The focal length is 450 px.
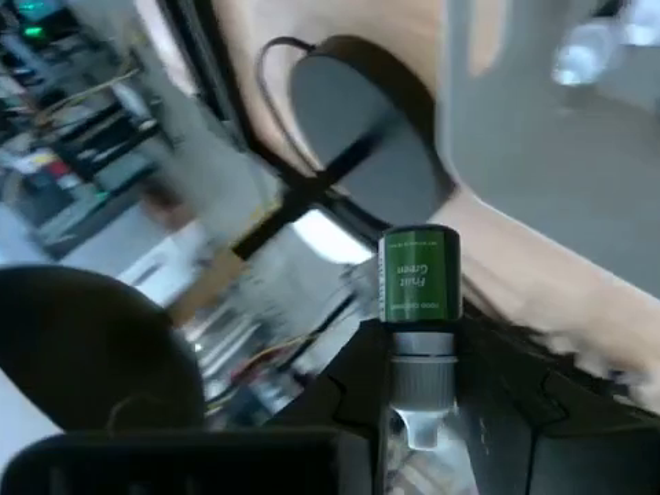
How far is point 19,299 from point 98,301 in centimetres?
3.3

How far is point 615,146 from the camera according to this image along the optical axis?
169 millimetres

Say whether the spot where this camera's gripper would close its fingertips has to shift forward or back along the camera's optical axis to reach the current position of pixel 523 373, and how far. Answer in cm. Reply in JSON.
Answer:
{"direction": "back", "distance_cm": 3.8}

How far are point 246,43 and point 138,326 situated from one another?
0.861 feet

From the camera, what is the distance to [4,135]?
3.382 meters

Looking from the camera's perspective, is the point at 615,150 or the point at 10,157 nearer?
the point at 615,150

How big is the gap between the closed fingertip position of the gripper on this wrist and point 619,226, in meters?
0.099

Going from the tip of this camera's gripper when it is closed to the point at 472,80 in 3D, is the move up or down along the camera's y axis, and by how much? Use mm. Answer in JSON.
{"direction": "up", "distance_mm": 79}

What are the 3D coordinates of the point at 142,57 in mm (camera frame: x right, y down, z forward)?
(-1272, -1304, 3181)

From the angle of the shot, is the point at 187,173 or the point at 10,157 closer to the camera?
the point at 10,157

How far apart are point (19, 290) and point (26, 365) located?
46mm

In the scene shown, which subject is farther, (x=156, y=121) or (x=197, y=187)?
(x=197, y=187)

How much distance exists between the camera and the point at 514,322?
388mm

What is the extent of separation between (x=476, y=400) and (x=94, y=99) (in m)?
4.146

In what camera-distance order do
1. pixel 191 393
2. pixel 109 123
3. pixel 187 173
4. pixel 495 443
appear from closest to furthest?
pixel 495 443 → pixel 191 393 → pixel 109 123 → pixel 187 173

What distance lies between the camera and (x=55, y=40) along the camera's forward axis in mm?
3366

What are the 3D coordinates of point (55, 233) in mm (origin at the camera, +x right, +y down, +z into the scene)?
(-2580, -136, 4468)

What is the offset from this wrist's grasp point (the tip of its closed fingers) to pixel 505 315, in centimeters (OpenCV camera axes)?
(14.1, 4.3, 28.9)

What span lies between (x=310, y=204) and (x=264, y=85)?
16.0 cm

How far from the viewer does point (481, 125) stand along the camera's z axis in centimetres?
16.5

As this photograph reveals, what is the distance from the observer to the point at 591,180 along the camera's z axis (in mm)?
162

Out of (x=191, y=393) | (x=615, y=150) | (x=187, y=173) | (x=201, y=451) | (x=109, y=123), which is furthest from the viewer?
(x=187, y=173)

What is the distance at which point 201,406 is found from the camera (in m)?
0.282

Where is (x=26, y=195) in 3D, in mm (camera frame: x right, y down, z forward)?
(-2338, -400, 3684)

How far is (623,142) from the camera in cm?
16.9

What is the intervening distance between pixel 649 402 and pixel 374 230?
27.1cm

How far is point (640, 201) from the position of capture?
0.508 ft
